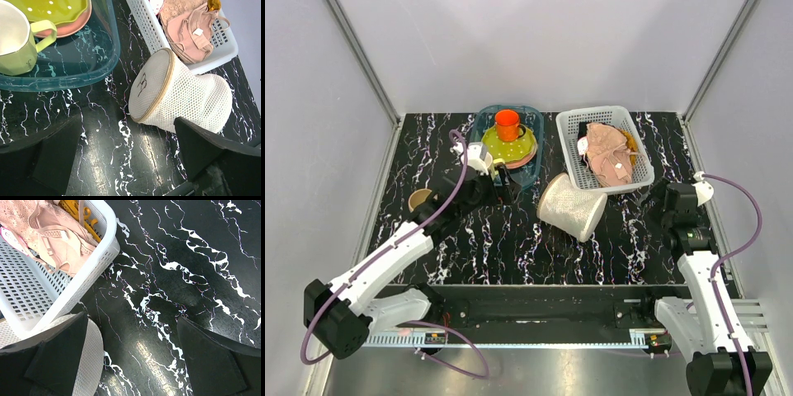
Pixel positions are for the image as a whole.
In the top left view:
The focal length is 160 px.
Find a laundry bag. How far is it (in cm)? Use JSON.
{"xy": [179, 96], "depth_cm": 27.1}
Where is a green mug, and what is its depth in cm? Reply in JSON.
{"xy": [16, 41], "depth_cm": 21.3}
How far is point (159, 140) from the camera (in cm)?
40.6
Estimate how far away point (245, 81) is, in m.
0.624
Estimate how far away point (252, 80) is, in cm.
63.7
